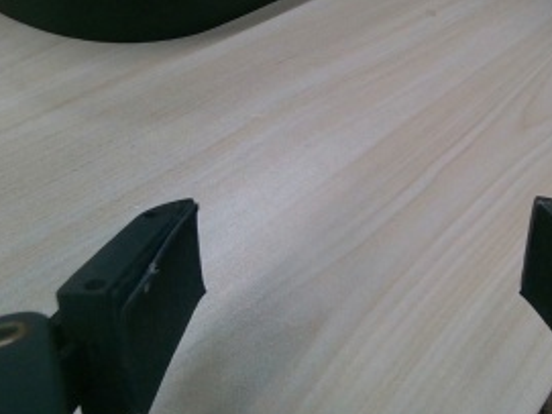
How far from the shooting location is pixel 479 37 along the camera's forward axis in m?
0.229

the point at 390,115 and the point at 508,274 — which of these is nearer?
the point at 508,274

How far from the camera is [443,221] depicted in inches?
6.78

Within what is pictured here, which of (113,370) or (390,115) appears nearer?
(113,370)

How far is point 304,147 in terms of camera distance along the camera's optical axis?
17.9cm

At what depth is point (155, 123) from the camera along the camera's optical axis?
0.174 m

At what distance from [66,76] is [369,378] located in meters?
0.157

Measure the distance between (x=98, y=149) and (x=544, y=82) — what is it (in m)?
0.219

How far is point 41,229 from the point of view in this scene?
5.92 inches

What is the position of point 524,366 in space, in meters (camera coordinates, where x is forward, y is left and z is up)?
(0.149, -0.088, -0.056)

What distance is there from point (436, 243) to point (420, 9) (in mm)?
139

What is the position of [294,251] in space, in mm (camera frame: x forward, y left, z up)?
(158, -7, -16)

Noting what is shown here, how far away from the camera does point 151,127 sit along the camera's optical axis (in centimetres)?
17.3

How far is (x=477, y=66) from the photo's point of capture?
0.715 feet

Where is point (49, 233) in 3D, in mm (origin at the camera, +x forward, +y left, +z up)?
(150, 72, -8)

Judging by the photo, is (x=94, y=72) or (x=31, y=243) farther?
(x=94, y=72)

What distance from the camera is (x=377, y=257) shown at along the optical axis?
16.1 centimetres

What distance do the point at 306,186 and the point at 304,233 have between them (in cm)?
2.0

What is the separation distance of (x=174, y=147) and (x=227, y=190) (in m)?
0.026

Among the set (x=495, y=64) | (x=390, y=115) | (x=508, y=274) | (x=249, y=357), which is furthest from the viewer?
(x=495, y=64)

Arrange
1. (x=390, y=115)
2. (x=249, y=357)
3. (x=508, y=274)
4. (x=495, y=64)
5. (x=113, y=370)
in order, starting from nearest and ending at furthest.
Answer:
1. (x=113, y=370)
2. (x=249, y=357)
3. (x=508, y=274)
4. (x=390, y=115)
5. (x=495, y=64)

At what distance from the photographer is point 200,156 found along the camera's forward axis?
170 millimetres

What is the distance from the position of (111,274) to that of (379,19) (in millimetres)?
201
